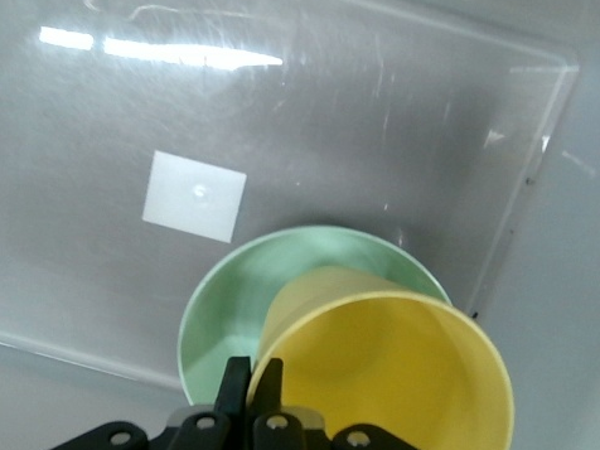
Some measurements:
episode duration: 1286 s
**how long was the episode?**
1286 seconds

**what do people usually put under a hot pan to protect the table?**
a trivet

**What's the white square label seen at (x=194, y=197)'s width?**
4.6cm

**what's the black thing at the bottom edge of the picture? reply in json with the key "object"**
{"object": "robot gripper"}

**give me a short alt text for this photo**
A gripper holds a yellow cup over a pale green bowl in a scuffed grey bin.

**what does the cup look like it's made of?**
probably plastic

